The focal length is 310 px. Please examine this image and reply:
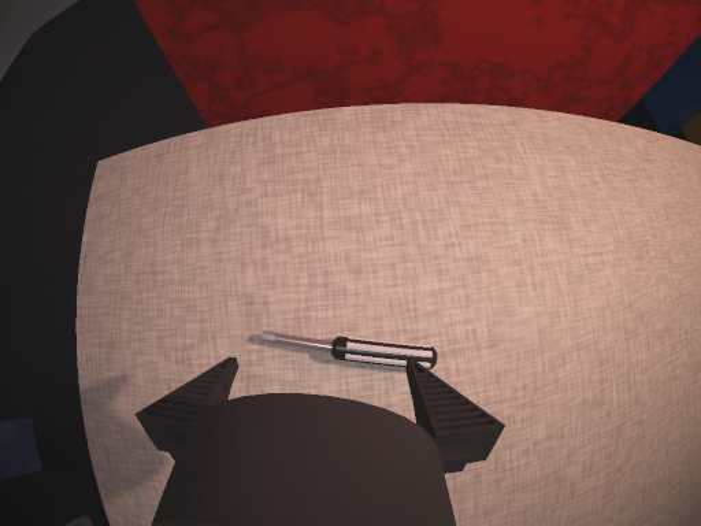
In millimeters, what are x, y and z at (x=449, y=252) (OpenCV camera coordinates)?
(79, -8, 242)

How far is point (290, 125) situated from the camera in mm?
272

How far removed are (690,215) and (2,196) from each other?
3309 millimetres

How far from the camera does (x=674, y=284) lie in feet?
0.761

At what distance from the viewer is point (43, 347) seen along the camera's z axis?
102.3cm

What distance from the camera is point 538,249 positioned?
242mm

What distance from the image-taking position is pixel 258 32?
0.423 m

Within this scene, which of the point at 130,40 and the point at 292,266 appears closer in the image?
the point at 292,266

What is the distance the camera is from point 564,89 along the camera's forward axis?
579 mm

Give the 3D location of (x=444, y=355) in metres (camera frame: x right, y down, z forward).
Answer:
(0.071, 0.070, 0.223)

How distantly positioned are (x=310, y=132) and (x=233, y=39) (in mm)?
356

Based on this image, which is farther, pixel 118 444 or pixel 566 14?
pixel 566 14

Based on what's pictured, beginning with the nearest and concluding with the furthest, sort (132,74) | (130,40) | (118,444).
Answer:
1. (118,444)
2. (132,74)
3. (130,40)

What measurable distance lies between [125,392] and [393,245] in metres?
0.270

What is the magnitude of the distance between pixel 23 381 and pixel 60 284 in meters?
0.677

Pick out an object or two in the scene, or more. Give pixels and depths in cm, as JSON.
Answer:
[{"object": "screwdriver", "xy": [362, 349], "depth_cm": 20.8}]

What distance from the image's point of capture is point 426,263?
24.0 cm

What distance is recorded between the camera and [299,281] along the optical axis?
9.33 inches
